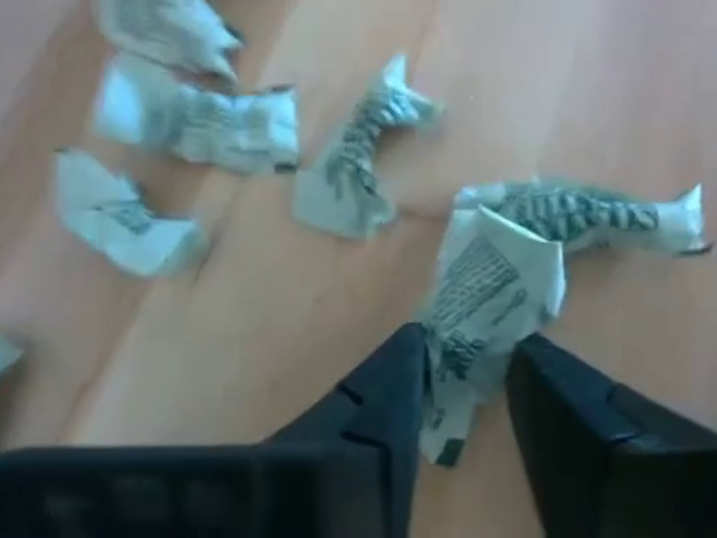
With y measured upward from the image's bottom edge, which of the crinkled packet at x=232, y=132 or the stray packet at x=153, y=245 comes first when sorting by y ascending?
The stray packet.
Which side of the image centre has room free of the stray packet at x=153, y=245, right or left?
Right.
If a scanner read this picture from top to bottom, which of the stray packet at x=153, y=245 or the crinkled packet at x=232, y=132 would get scanned last?
The stray packet.
